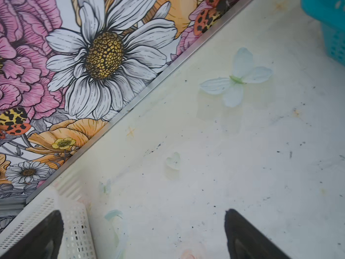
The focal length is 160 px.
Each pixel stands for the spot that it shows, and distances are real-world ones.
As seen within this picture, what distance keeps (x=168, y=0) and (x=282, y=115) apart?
275 mm

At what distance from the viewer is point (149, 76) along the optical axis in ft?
1.41

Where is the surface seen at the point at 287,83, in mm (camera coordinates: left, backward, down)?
(-180, -299, -69)

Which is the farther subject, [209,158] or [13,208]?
[13,208]

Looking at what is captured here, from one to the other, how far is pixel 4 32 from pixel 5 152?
31.1 centimetres

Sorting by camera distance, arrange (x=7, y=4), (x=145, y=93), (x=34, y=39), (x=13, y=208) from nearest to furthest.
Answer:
(x=7, y=4) < (x=34, y=39) < (x=145, y=93) < (x=13, y=208)

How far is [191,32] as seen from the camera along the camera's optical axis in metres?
0.40

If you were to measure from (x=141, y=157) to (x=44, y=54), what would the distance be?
0.27 m

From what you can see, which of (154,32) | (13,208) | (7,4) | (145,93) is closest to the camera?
(7,4)

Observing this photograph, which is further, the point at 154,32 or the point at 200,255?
the point at 154,32

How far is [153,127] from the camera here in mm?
383

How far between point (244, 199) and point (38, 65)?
418mm

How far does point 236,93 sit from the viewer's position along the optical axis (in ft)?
1.07

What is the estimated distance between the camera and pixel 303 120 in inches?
10.92

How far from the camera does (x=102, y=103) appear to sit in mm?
415

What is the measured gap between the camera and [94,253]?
0.35 meters

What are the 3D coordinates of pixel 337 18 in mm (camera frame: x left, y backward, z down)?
(-164, -197, -105)

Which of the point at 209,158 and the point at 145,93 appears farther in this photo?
the point at 145,93

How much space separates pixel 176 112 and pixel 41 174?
20.33 inches

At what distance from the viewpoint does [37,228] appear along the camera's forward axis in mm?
69

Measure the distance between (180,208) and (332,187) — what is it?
207 mm

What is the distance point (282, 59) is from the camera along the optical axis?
0.31 meters

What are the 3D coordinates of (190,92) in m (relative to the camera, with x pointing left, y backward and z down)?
(-0.036, -0.367, -0.074)
